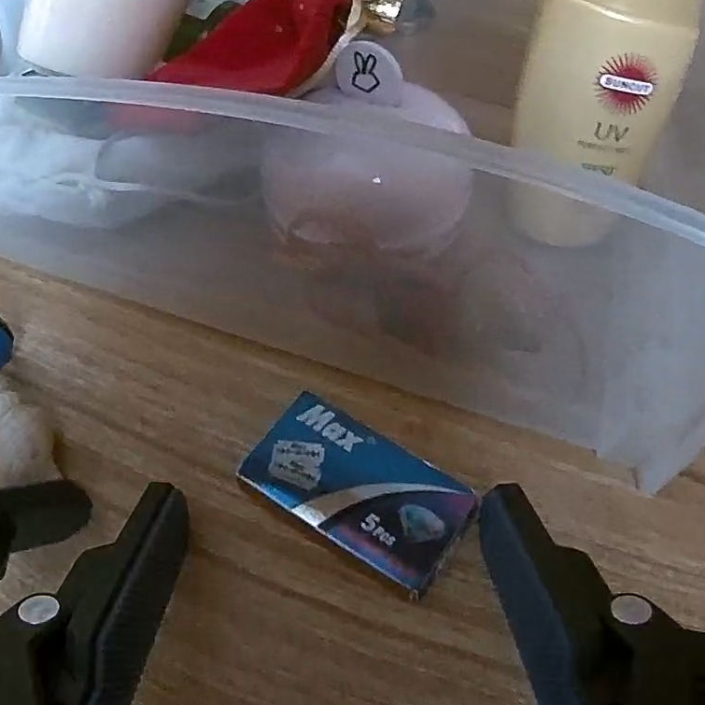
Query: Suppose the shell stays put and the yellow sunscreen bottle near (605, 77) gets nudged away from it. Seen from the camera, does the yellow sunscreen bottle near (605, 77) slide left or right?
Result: right
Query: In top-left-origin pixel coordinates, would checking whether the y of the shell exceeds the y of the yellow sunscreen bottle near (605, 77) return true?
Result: yes
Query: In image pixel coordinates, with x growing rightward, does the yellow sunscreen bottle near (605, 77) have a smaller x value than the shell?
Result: no
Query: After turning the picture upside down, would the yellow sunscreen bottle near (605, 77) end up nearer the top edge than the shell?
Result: no
